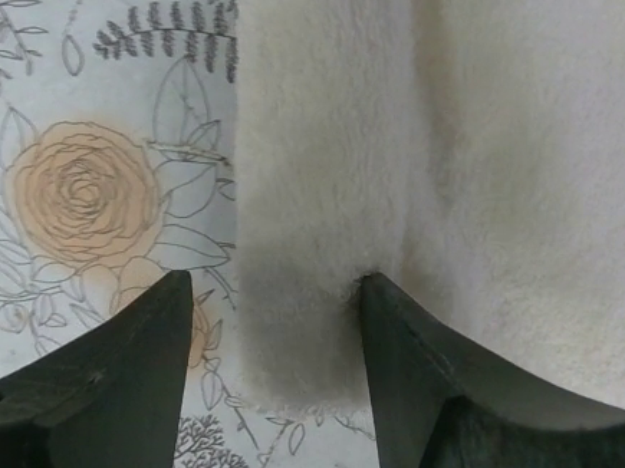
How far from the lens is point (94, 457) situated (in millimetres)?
72

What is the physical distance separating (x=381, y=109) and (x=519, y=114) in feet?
0.11

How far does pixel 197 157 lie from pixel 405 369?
0.08 meters

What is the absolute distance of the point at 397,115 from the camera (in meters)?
0.14

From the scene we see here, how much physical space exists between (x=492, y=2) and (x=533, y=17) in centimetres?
1.0

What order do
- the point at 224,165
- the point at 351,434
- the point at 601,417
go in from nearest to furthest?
the point at 601,417
the point at 224,165
the point at 351,434

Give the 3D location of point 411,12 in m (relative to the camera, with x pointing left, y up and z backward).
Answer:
(-0.022, 0.050, -0.140)

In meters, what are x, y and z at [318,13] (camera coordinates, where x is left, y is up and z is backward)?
(-0.001, 0.047, -0.132)

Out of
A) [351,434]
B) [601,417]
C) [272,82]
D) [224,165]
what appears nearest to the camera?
[601,417]

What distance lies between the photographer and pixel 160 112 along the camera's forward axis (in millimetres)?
153

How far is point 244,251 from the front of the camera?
148 millimetres

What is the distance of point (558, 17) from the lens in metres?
0.14

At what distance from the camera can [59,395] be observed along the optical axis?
75 millimetres

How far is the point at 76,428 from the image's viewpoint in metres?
0.07

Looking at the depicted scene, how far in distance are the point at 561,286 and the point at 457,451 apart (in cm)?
10.0

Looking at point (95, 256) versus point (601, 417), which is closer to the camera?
point (601, 417)

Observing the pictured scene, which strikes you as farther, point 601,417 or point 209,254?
point 209,254

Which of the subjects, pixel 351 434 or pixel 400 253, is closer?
pixel 400 253

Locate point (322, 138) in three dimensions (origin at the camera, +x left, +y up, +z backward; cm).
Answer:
(-0.2, 2.2, -14.0)

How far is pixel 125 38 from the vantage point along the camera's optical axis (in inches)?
5.80

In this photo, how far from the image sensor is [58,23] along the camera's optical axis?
146mm

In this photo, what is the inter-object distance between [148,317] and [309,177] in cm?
5.2

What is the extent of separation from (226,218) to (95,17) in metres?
0.06
